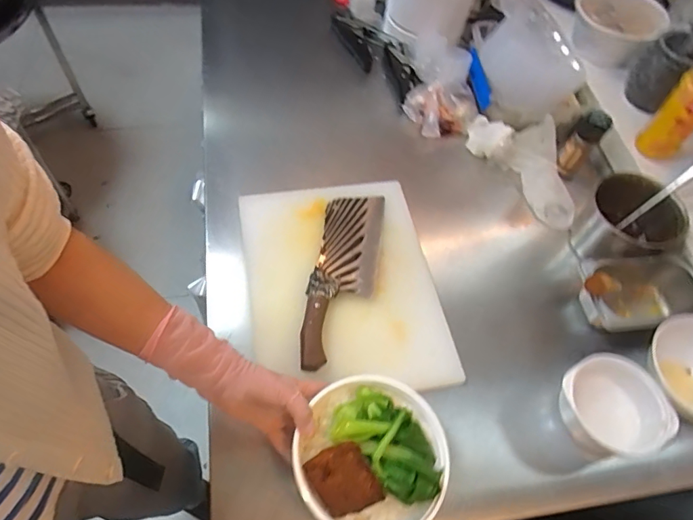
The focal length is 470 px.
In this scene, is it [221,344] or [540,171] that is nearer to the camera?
[221,344]

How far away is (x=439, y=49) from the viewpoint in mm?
970

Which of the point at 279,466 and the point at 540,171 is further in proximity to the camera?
the point at 540,171

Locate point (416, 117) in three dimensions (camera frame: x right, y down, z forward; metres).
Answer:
(0.133, -0.267, 0.897)

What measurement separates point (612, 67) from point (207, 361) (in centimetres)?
97.9

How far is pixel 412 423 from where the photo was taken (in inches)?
19.48

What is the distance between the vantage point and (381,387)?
1.703 ft

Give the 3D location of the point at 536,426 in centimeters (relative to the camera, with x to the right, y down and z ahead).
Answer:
(27.7, 24.3, 67.8)

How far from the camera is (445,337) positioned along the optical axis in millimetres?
649

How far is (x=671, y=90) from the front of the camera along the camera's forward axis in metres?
0.80

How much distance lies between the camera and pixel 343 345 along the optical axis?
0.64m

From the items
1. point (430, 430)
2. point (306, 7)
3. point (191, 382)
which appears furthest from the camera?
point (306, 7)

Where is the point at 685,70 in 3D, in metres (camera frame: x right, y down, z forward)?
(0.554, -0.308, 0.788)

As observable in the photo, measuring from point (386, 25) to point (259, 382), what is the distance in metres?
0.87

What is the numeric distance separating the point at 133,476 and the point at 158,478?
2.81 inches

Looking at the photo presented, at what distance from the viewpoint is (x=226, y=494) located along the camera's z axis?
55.0 centimetres

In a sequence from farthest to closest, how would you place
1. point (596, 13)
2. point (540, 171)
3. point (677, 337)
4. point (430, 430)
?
1. point (596, 13)
2. point (540, 171)
3. point (677, 337)
4. point (430, 430)

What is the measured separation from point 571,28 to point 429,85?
1.029 feet

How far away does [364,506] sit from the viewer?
1.521ft

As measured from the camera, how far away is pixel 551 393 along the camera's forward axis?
2.262 feet

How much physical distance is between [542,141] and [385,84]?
330 millimetres

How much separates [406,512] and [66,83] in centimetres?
202.0

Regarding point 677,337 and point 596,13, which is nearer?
point 677,337
